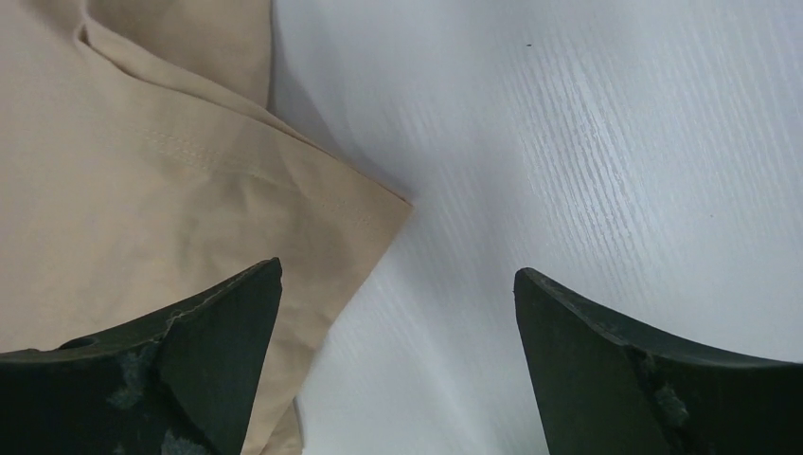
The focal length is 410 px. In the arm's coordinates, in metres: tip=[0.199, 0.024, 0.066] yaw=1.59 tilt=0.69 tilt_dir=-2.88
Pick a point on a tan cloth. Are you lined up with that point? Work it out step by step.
Tan cloth: pixel (166, 187)
Spot straight below the gripper: (420, 239)
Error right in the picture ≈ -0.138 m
Error up in the picture ≈ 0.023 m
Picture right, in the arm's axes = (cos(yaw), sin(yaw)) = (cos(1.59), sin(1.59)) = (-0.019, 1.000)
Picture up, in the arm's axes = (-sin(yaw), cos(yaw)) = (-1.000, -0.019)
Move = error right * picture right + error up * picture up = -0.138 * (-0.019, 1.000) + 0.023 * (-1.000, -0.019) = (-0.020, -0.138) m
New position = tip + move = (0.199, 0.024) + (-0.020, -0.138) = (0.179, -0.114) m
Length of the move = sqrt((-0.020)^2 + (-0.138)^2) = 0.139 m
Lined up (within 0.02 m)? 0.139 >= 0.02, so no
